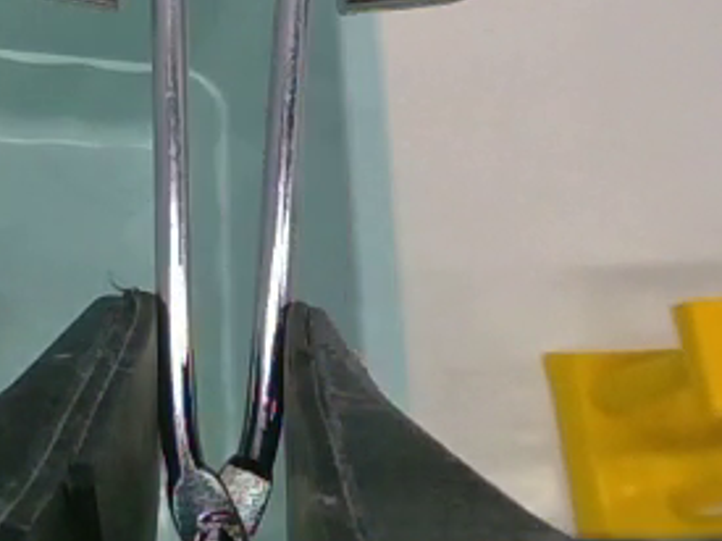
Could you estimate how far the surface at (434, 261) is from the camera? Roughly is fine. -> 46 cm
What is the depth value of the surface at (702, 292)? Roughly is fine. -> 50 cm
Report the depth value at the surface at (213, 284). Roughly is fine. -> 40 cm
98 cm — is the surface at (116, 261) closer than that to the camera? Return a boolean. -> True
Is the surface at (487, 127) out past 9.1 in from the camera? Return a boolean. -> True
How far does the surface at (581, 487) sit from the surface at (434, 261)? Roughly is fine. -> 10 cm
